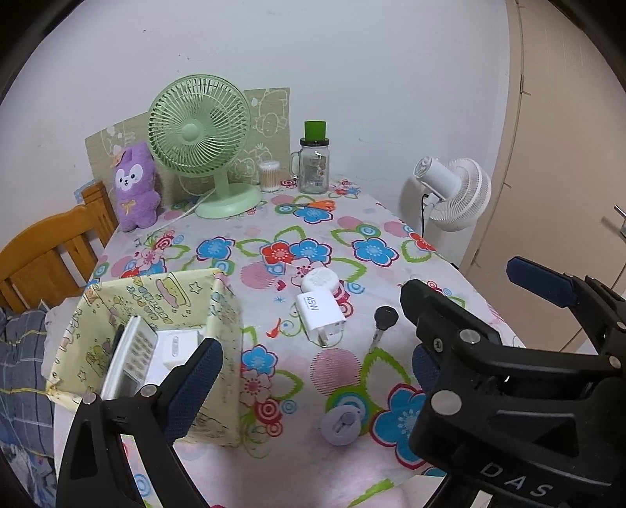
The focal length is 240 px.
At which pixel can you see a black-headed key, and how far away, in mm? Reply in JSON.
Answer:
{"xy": [385, 319], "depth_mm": 303}

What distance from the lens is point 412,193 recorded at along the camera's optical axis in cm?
89.2

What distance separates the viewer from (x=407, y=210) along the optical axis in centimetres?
94.3

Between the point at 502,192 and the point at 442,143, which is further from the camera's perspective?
the point at 502,192

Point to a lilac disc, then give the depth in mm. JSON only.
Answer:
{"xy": [339, 426], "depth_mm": 197}

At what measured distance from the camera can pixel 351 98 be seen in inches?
22.73

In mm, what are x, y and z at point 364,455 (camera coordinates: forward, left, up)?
(179, -47, -175)

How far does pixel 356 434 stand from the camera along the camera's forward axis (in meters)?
0.192

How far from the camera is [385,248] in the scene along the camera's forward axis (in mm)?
427

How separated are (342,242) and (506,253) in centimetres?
111.1

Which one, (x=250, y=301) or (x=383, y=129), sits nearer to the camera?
(x=250, y=301)

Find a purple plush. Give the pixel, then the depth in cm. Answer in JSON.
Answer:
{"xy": [135, 187], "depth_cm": 43.6}

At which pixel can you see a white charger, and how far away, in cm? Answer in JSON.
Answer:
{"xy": [319, 312], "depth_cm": 28.1}

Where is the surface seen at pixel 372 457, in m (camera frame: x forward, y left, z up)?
(0.176, -0.054, -0.177)

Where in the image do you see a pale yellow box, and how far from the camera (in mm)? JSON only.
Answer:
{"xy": [164, 296], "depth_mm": 232}

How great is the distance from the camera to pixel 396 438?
189 mm

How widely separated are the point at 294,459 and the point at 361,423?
0.076 meters

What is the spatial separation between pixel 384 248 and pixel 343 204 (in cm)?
18.3

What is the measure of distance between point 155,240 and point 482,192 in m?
0.927

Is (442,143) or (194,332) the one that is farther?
(442,143)

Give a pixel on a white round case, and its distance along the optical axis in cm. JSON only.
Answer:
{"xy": [321, 279], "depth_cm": 33.1}

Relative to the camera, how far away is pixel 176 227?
48.8cm

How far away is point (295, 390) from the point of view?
23.4cm
